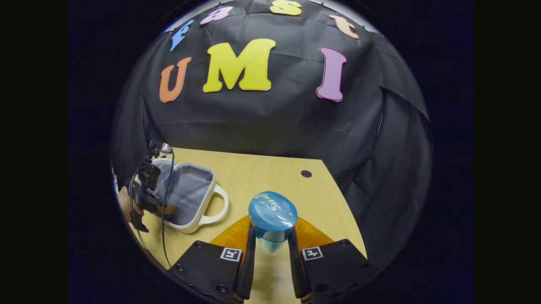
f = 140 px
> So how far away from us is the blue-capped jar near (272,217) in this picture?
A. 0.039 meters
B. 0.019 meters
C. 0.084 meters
C
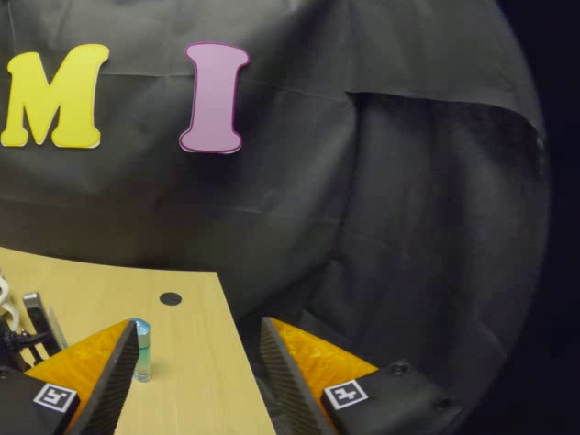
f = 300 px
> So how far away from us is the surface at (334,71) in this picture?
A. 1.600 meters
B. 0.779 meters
B
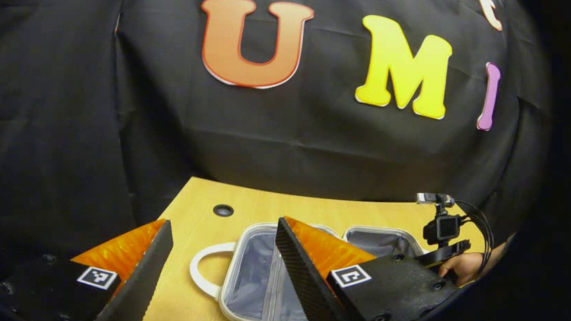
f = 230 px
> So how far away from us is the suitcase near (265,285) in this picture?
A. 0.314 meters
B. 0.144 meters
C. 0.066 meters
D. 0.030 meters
A
